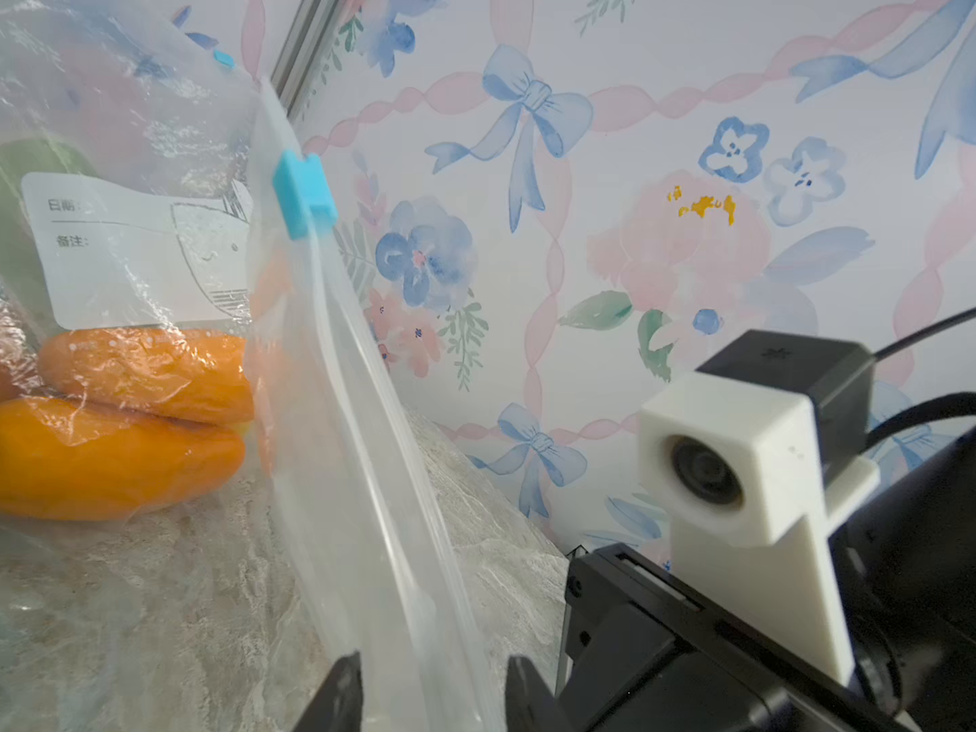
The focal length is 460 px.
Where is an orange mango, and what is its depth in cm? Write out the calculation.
Pixel: (48, 457)
Opposite edges: (88, 519), (104, 406)
Size in pixels = sqrt((104 - 88)**2 + (519 - 406)**2) = 114 px
Physical size ~ 6.4 cm
Distance = focal length * physical size / size in pixels = 460 * 6.4 / 114 = 25.8 cm
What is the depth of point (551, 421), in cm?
66.1
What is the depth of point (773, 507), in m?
0.097
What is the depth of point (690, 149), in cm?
50.5
